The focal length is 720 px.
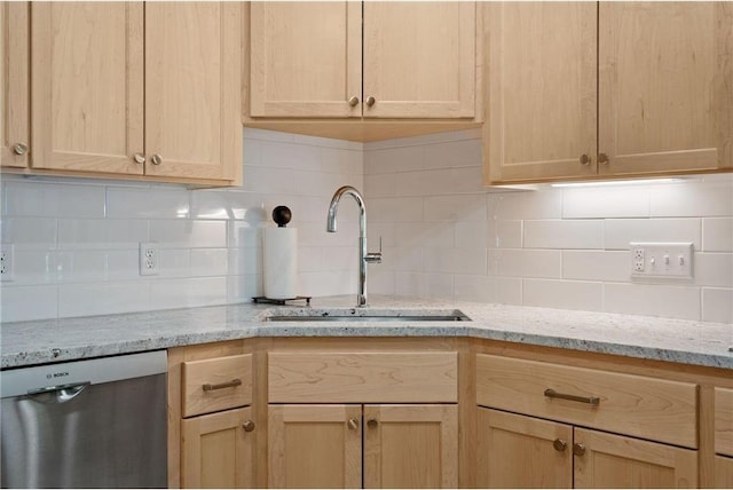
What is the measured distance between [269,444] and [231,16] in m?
1.39

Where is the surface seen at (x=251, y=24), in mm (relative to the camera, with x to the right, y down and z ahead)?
(-389, -746, 2445)

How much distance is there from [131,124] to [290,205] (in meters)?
0.85

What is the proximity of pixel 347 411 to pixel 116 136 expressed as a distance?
3.45 ft

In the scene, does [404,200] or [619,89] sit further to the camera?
[404,200]

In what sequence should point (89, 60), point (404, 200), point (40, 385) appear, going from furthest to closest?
point (404, 200) → point (89, 60) → point (40, 385)

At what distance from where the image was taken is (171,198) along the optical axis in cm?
253

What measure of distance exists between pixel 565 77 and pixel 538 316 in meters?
0.75

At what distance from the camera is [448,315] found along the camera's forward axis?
2.52 meters

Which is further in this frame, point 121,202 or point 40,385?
point 121,202

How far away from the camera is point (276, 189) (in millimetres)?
2846

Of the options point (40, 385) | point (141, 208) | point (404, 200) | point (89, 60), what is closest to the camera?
point (40, 385)

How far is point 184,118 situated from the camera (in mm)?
2277

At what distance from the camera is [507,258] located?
2676mm

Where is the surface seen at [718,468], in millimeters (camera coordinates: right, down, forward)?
(803, 511, 1648)

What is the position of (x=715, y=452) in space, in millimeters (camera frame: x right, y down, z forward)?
(798, 476, 1654)

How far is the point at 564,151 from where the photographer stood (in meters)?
2.21

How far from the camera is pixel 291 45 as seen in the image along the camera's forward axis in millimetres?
2451

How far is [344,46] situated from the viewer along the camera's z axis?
2.46 metres

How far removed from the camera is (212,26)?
92.9 inches

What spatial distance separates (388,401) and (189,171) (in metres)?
0.95

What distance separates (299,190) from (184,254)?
1.86 ft

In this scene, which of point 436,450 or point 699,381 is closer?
point 699,381
